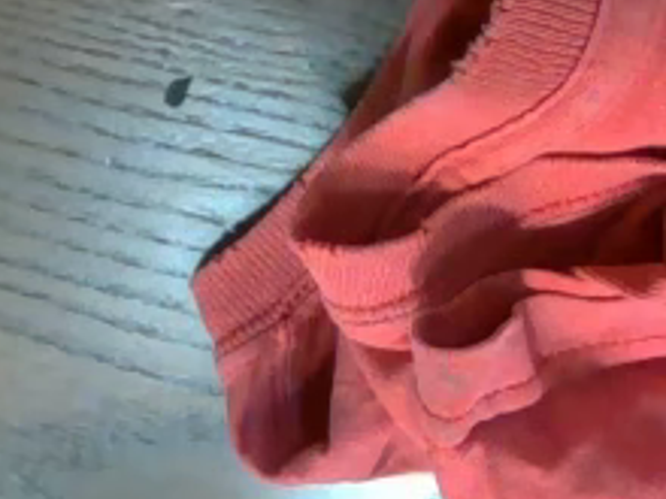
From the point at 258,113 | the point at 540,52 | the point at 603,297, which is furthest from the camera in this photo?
the point at 258,113

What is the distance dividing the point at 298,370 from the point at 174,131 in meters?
0.052

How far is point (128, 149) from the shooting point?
0.193 m

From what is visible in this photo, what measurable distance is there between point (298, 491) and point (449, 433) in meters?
0.069

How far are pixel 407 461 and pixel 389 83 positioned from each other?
0.071 meters

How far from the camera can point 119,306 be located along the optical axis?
0.681ft

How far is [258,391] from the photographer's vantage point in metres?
0.196

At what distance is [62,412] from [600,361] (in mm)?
117

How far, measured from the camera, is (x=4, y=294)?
0.683ft

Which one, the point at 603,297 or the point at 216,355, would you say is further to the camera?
the point at 216,355

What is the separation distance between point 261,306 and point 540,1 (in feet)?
0.290

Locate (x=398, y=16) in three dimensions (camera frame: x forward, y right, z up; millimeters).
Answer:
(178, 12, 43)

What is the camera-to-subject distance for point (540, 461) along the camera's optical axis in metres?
0.166

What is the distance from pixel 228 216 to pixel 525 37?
0.268 feet

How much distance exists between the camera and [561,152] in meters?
0.151

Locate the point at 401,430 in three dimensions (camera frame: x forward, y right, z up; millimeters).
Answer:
(176, 12, -32)

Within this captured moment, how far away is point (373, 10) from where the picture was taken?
0.179 m

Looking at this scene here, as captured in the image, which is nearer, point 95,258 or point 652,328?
point 652,328

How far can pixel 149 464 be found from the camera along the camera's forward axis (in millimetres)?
223

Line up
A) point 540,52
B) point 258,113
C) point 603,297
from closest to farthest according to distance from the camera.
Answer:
point 540,52 → point 603,297 → point 258,113

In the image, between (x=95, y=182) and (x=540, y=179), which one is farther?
(x=95, y=182)

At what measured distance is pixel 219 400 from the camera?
0.215m

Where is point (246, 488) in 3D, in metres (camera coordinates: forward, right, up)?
(0.224, -0.019, -0.053)
